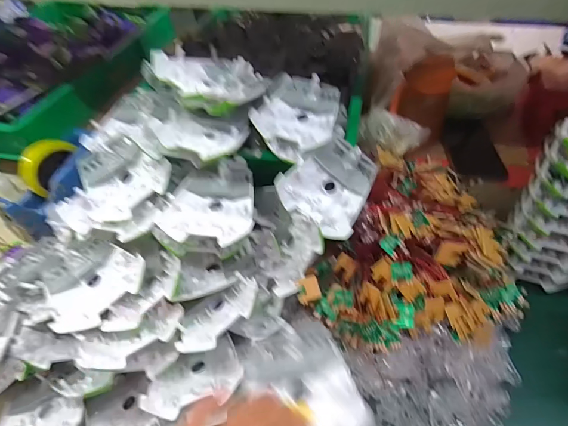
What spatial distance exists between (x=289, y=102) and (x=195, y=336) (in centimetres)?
30.8

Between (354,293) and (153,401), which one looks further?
(354,293)

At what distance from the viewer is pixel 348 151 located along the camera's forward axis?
1.345 ft

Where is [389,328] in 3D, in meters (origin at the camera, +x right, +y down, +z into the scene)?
(0.122, 0.133, 0.379)

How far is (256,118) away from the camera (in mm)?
421

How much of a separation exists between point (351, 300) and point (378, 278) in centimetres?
4.3

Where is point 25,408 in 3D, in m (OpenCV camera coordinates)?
(-0.307, 0.234, 0.424)

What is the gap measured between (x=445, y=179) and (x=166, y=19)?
790 mm

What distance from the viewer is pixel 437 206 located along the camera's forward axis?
16.35 inches

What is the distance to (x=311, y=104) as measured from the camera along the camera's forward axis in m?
0.447

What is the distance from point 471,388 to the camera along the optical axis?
36.0 cm

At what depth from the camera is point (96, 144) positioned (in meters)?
0.448

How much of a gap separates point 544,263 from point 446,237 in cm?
17.8

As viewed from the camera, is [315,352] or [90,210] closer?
[315,352]

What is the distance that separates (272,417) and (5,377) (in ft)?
1.244

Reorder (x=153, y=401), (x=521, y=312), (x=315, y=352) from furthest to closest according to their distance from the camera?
(x=521, y=312)
(x=153, y=401)
(x=315, y=352)

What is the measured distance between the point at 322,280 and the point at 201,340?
166 millimetres

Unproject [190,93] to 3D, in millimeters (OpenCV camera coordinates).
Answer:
(-105, -136, 389)

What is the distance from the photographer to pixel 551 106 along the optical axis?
0.512m

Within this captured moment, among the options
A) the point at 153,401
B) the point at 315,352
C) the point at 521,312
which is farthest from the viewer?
the point at 521,312

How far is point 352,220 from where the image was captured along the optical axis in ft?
1.289

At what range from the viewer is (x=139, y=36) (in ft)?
2.541
